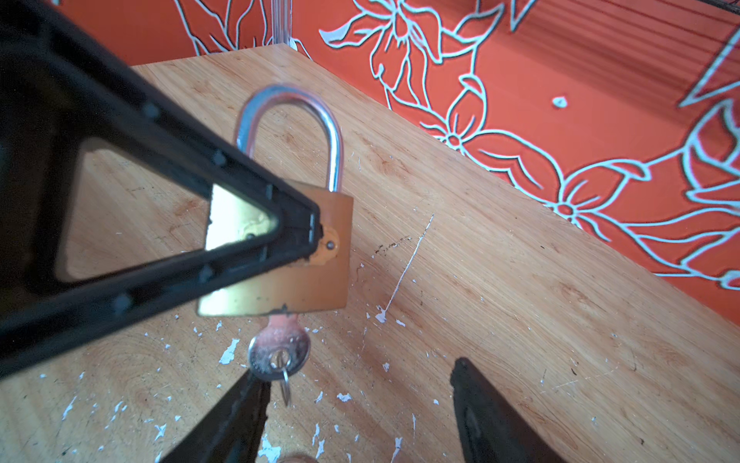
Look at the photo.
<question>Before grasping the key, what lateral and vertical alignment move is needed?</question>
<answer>Left 2.6cm / up 1.5cm.</answer>
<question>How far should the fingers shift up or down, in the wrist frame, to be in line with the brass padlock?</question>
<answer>Up 3.4cm.</answer>
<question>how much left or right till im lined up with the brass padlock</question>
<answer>Left 1.7cm.</answer>
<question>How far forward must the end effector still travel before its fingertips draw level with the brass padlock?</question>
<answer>0.6cm.</answer>
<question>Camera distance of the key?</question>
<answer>8.4cm.</answer>
